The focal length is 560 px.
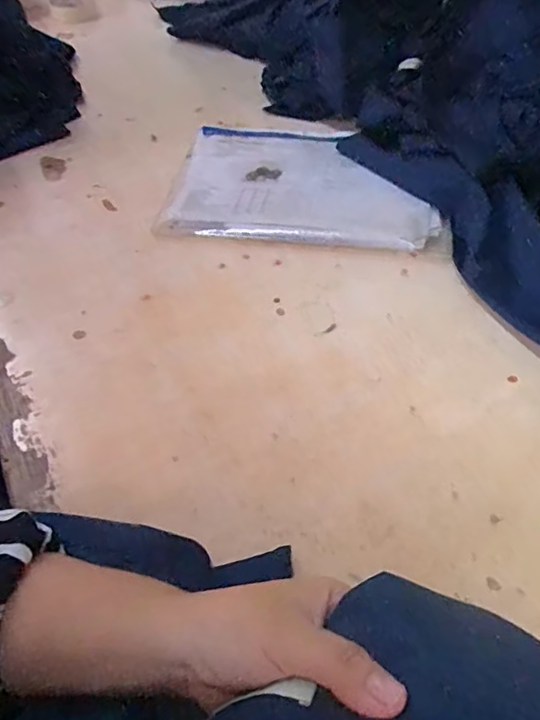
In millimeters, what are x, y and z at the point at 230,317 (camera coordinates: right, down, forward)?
(-38, -42, 547)

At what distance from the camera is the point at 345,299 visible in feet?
1.831

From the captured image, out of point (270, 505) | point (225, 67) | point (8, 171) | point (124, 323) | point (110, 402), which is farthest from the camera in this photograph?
point (225, 67)

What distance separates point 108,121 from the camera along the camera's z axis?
845 millimetres

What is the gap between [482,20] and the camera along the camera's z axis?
707mm

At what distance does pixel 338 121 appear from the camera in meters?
0.816

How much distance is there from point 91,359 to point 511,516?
371 millimetres

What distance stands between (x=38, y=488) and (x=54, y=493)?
0.015 meters

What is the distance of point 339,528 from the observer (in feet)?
1.290

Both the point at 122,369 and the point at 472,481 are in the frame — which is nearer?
the point at 472,481

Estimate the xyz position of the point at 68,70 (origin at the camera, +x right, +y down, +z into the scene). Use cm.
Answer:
(-32.0, -46.0, 88.6)

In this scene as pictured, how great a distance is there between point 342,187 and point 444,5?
326mm

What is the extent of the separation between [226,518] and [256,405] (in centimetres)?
10.8

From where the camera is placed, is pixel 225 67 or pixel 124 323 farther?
pixel 225 67

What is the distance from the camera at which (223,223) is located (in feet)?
2.073

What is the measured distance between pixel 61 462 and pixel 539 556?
35.6cm

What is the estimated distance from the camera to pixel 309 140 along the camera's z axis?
0.752 meters

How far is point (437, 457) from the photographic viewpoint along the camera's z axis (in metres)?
0.441

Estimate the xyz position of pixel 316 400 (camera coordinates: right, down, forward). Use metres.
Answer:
(0.040, 0.035, 0.479)

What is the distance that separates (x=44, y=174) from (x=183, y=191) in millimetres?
185

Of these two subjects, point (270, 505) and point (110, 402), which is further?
point (110, 402)

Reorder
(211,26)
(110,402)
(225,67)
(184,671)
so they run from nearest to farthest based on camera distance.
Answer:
(184,671)
(110,402)
(225,67)
(211,26)

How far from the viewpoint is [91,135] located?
32.03 inches
